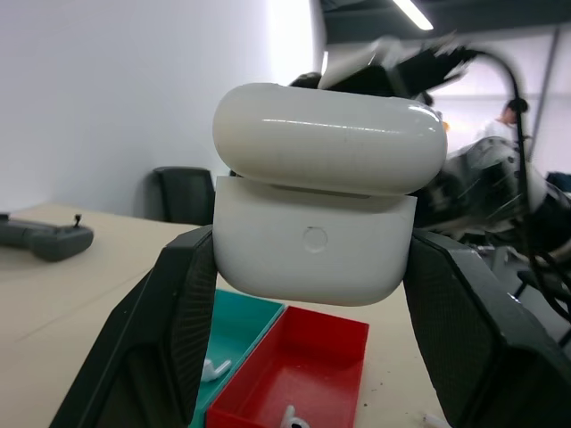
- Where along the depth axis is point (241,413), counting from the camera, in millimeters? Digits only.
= 246
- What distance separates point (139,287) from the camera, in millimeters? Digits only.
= 68
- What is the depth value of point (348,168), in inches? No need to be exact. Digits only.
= 3
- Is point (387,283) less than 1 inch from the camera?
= no
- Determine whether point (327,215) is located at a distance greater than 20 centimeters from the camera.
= no
